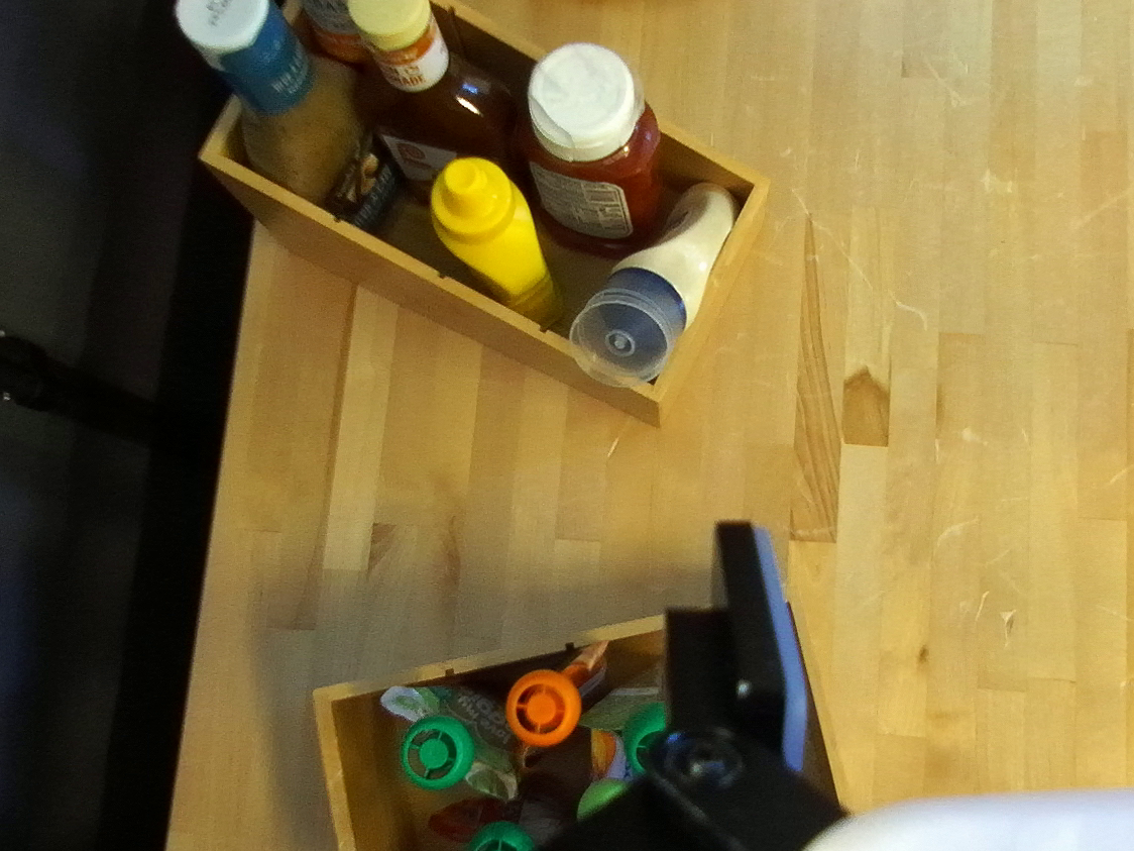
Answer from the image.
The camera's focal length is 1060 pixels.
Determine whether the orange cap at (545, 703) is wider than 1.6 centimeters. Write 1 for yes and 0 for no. 1
